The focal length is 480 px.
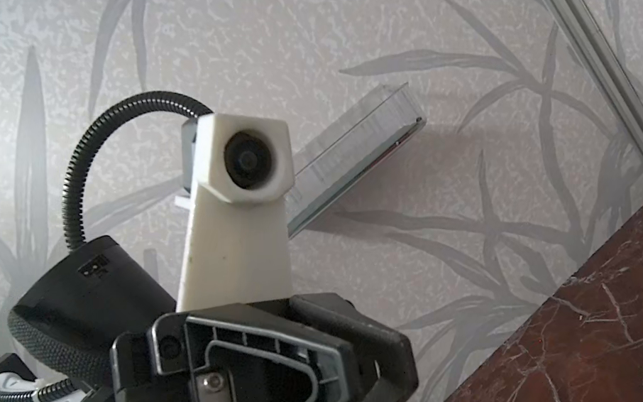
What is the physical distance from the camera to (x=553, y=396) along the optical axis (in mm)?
507

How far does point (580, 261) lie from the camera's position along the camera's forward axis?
0.76 meters

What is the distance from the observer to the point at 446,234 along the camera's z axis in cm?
75.2

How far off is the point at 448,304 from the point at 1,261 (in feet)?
2.09

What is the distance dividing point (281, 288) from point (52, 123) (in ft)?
2.06

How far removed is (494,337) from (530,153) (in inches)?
11.57

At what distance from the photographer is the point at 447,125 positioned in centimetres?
75.0

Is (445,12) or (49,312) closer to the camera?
(49,312)

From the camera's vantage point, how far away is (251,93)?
74.0cm

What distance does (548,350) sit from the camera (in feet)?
1.91

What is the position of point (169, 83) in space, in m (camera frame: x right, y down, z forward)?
(-0.198, -0.144, 0.737)

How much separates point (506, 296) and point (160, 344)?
695 millimetres

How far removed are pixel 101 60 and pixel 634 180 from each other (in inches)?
32.78

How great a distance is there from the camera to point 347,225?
74.7cm

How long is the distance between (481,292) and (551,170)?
0.22 meters

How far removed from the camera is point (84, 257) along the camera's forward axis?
24.9 cm

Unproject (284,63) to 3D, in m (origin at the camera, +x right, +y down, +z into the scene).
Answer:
(-0.045, -0.178, 0.742)

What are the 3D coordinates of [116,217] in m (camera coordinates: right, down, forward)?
(-0.277, 0.029, 0.735)

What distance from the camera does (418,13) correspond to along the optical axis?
2.450ft

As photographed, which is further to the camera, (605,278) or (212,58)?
(212,58)

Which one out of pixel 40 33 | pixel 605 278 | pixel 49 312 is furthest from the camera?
pixel 40 33

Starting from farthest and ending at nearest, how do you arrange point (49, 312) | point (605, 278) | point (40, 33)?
point (40, 33) → point (605, 278) → point (49, 312)

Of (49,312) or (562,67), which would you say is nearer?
(49,312)
